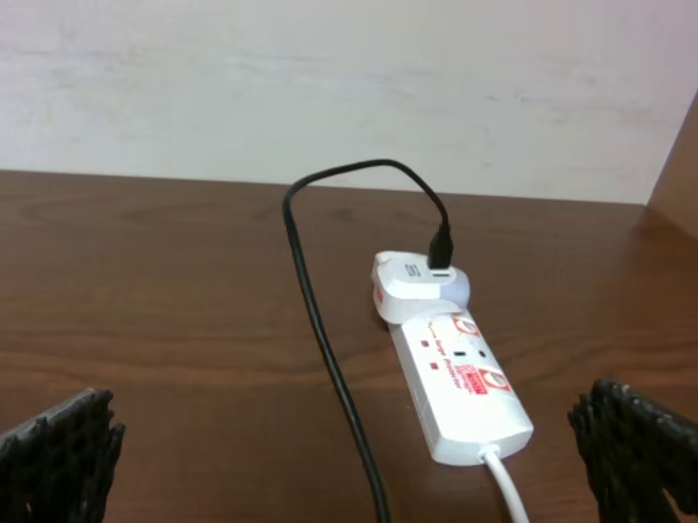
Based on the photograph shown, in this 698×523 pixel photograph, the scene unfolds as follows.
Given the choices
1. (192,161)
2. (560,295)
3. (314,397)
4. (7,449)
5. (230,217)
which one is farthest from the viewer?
(192,161)

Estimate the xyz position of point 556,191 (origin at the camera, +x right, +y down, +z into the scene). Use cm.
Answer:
(29.7, -10.1, 68.5)

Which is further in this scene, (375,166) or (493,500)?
(375,166)

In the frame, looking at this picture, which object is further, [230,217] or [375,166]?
[375,166]

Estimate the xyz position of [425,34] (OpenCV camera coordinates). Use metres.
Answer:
(0.088, -0.264, 0.548)

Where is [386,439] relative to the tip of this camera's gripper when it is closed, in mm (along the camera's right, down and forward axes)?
(27, 77, 202)

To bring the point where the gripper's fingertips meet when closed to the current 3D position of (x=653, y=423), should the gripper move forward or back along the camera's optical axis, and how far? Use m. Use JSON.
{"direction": "back", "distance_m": 0.020}

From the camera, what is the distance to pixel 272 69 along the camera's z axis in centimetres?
54.4

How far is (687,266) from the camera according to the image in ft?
1.806

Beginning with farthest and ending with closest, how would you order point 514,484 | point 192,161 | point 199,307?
1. point 192,161
2. point 199,307
3. point 514,484

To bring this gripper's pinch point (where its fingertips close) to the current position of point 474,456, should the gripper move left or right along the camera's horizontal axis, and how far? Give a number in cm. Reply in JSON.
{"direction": "right", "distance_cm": 7.8}

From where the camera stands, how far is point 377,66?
0.560 metres

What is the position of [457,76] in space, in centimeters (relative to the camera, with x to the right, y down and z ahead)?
(13.2, -22.7, 57.8)

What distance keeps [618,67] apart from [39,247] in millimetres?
696

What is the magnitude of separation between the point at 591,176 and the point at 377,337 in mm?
475

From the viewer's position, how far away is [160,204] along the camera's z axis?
542 mm

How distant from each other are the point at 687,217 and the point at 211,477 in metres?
0.669

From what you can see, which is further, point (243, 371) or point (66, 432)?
point (243, 371)

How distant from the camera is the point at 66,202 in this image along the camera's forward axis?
520 millimetres

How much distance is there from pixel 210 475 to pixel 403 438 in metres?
0.119

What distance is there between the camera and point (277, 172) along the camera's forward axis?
0.611 metres

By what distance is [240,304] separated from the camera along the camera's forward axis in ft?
1.307

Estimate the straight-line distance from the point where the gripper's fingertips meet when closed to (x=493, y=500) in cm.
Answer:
21.9

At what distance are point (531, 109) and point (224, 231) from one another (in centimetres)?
41.9

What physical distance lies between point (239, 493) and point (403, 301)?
0.547 feet

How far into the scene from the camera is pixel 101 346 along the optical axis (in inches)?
13.31

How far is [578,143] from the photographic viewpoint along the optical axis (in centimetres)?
64.9
